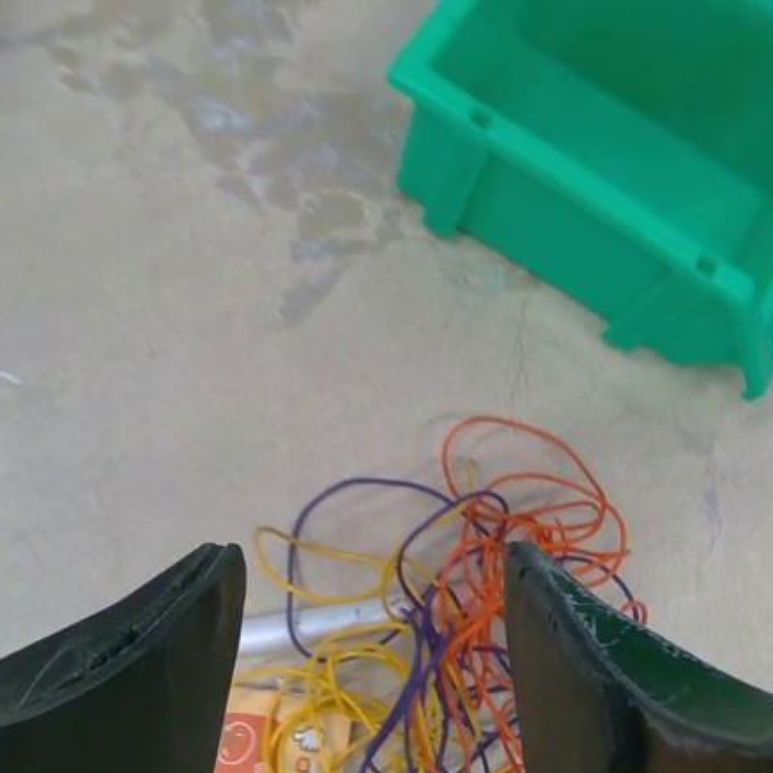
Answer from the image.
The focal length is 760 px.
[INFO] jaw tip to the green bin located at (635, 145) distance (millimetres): 276
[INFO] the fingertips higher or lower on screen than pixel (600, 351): lower
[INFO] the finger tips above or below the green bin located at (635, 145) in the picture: below
